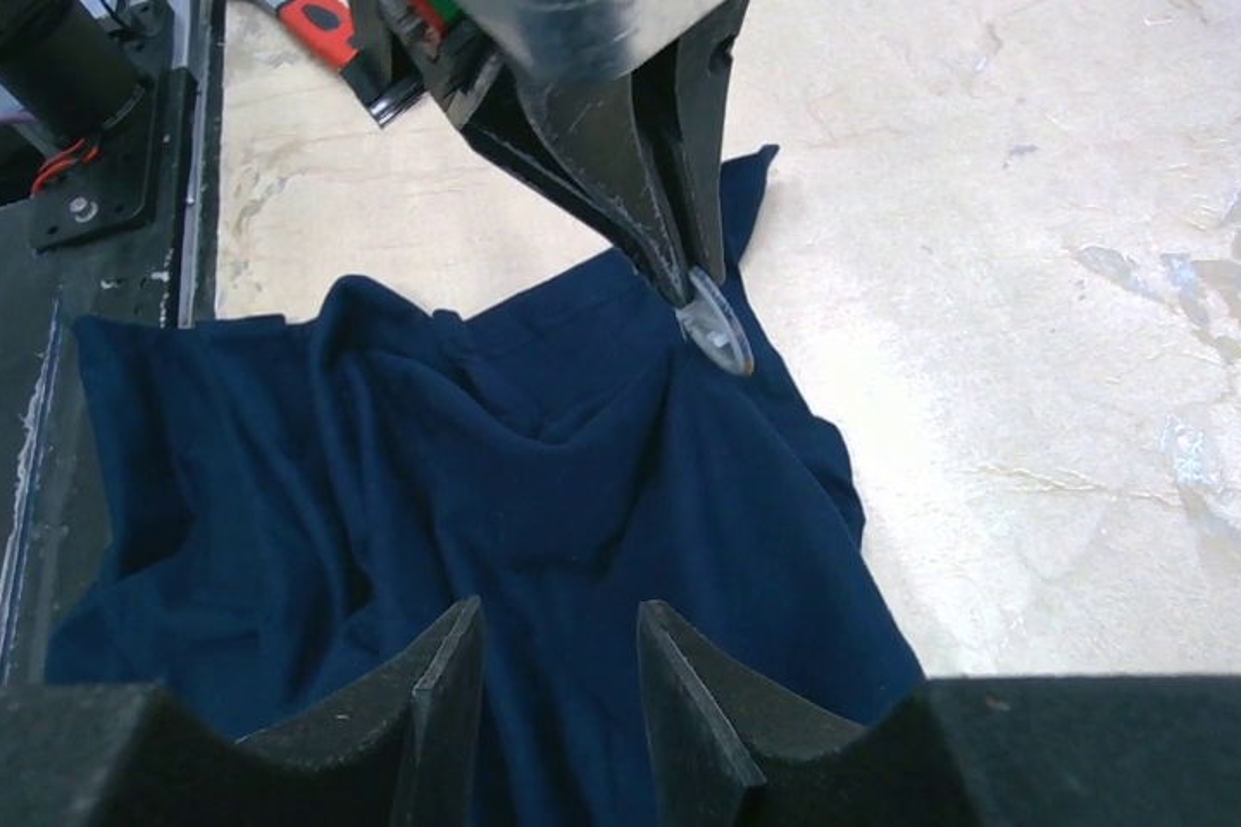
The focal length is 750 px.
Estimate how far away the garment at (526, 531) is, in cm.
28.1
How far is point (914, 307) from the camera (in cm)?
28.8
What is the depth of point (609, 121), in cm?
14.1
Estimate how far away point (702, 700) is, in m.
0.086
